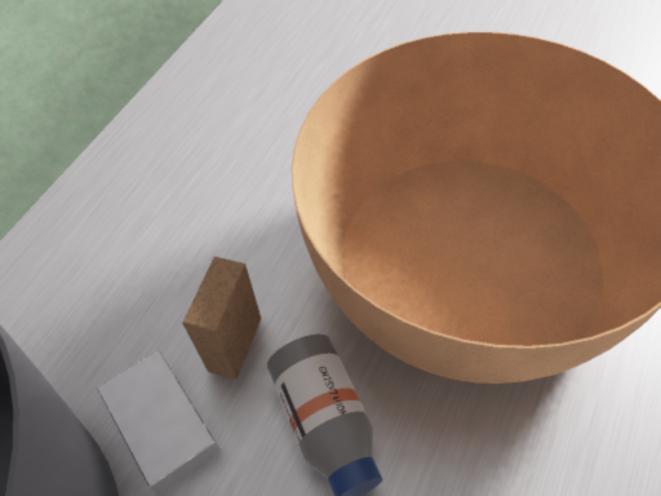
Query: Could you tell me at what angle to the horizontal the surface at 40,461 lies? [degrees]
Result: 87
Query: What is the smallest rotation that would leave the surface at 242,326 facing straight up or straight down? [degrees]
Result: 90
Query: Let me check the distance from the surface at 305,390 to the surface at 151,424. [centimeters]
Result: 10.2
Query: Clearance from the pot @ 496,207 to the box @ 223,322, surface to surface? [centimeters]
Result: 3.9
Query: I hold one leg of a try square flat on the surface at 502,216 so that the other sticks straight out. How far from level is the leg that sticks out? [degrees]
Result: 90
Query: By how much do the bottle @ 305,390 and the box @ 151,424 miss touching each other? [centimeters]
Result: 4.6
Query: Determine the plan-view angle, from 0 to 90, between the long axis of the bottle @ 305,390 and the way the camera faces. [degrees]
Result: 20
